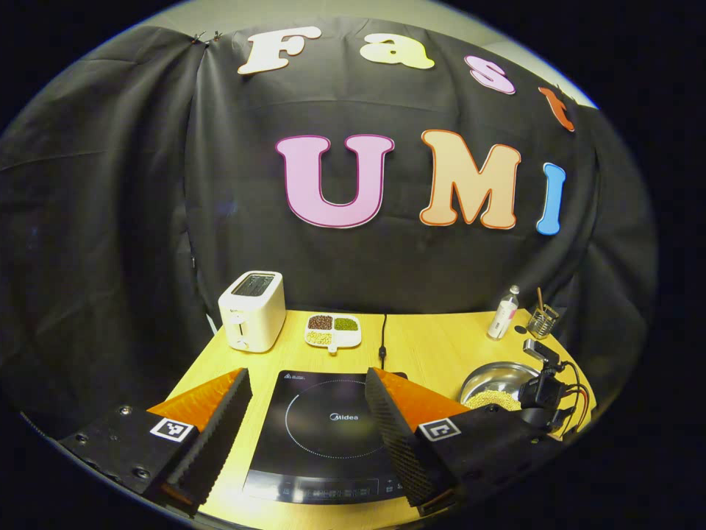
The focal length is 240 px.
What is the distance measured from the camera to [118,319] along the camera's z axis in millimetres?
374

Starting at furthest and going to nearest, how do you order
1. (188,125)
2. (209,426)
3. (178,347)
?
1. (178,347)
2. (188,125)
3. (209,426)

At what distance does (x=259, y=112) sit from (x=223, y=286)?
2.138ft

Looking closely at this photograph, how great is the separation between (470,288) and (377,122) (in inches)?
24.61

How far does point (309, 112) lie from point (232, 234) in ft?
1.563

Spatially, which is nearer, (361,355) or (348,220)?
(361,355)

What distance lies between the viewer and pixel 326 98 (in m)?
0.495

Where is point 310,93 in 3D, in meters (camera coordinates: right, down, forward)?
(-0.086, -0.553, 0.489)

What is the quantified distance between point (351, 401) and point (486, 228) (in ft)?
2.045

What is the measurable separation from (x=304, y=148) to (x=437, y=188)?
0.370 meters

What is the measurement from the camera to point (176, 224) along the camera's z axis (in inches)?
23.39

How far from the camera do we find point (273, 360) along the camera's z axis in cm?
48.9

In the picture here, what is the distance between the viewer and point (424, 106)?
0.488 meters

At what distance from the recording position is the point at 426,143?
1.716 ft

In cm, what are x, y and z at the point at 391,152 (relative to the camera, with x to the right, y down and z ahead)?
(11.4, -33.3, 55.0)

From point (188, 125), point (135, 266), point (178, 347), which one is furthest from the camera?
point (178, 347)

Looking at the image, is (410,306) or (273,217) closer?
(273,217)

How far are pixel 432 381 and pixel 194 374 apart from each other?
1.773 feet

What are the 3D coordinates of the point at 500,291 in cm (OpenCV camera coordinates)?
(53.2, 9.8, 71.6)

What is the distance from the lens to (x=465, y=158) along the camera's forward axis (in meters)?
0.529

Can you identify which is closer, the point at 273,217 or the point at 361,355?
the point at 361,355

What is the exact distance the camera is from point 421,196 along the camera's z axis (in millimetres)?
597

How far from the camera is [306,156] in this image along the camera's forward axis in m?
0.565
